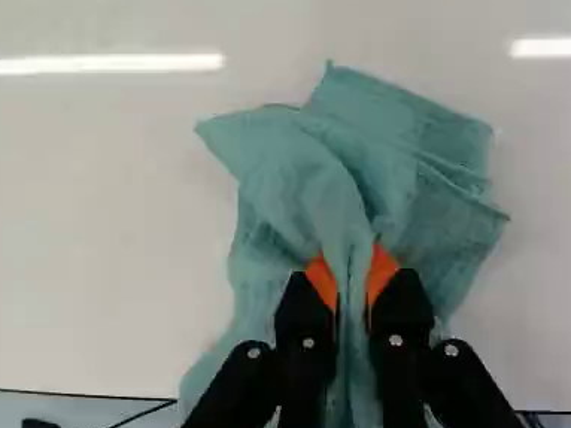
Is the distance from the camera to pixel (495, 419) smaller than the distance from the camera to pixel (379, 187)? Answer yes or no.
yes
How much distance separates the camera from the green towel located at (351, 146), in m? Roughly is fine.
About 0.16 metres from the camera.
Am I right that pixel (3, 321) is closer to the camera than pixel (251, 163), or not? Answer yes or no.
no
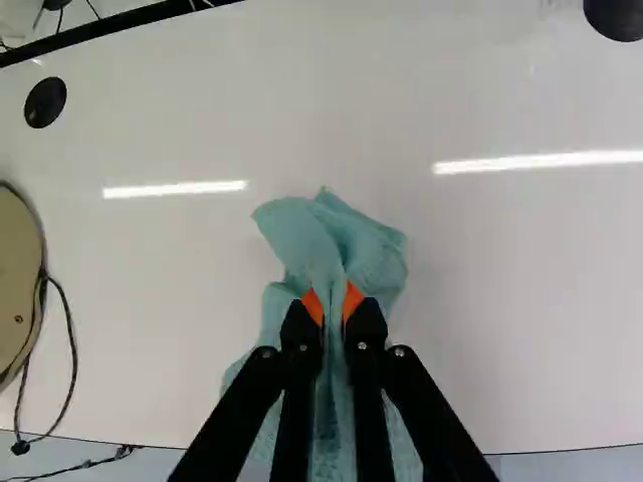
Is the distance from the camera to pixel (71, 164) smaller than the distance from the camera to the green towel located at (301, 235)? Answer yes or no.
no
How much distance separates the camera from pixel (473, 443), in m? Roughly is fine.
About 0.09 metres from the camera.
Am I right that pixel (579, 407) is closer to the camera than pixel (449, 45), or not? Answer yes or no.
yes
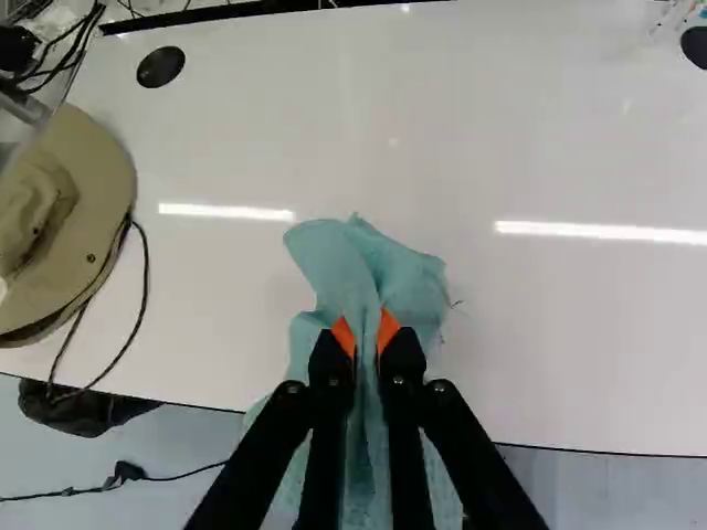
Is the distance from the camera to pixel (67, 427) smaller than the distance from the camera to pixel (337, 208)? Answer yes or no.
no
How much distance separates the camera from pixel (633, 157), in m? Roughly is fine.
About 0.30 metres from the camera.
Am I right that pixel (474, 327) is closer to the camera than pixel (368, 31), or not? Answer yes or no.
yes
